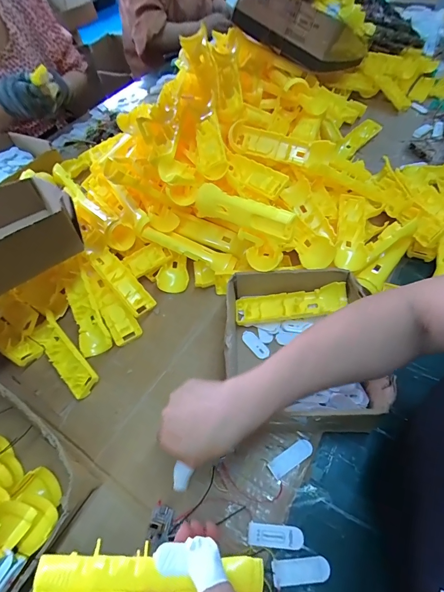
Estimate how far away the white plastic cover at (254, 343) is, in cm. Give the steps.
Endpoints: (243, 332), (267, 357)
Physical size ≈ 5.2 cm
Size in pixels = √((267 − 243)² + (357 − 332)²) = 35 px
Focal length ≈ 320 px
Distance = focal length × physical size ÷ size in pixels = 320 × 5.2 ÷ 35 = 47.5 cm
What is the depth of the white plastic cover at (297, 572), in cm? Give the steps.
Endpoints: (272, 575), (330, 568)
Physical size ≈ 6.0 cm
Size in pixels = √((330 − 272)² + (575 − 568)²) = 58 px
Distance = focal length × physical size ÷ size in pixels = 320 × 6.0 ÷ 58 = 33.1 cm
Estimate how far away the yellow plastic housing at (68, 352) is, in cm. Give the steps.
Endpoints: (39, 324), (90, 392)
Physical size ≈ 12.7 cm
Size in pixels = √((90 − 39)² + (392 − 324)²) = 85 px
Distance = focal length × physical size ÷ size in pixels = 320 × 12.7 ÷ 85 = 47.8 cm
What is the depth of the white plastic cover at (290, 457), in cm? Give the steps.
Endpoints: (271, 473), (310, 443)
Physical size ≈ 6.0 cm
Size in pixels = √((310 − 271)² + (473 − 443)²) = 49 px
Distance = focal length × physical size ÷ size in pixels = 320 × 6.0 ÷ 49 = 39.2 cm
